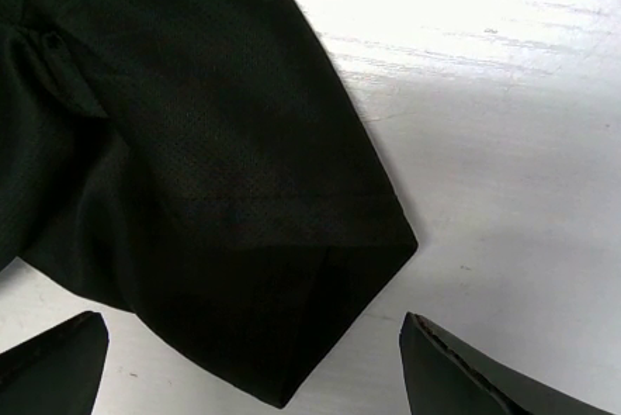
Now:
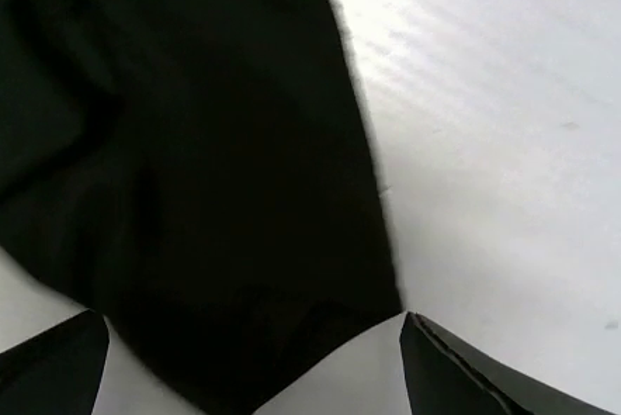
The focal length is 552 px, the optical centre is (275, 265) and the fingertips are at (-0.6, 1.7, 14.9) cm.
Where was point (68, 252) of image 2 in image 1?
[89, 264]
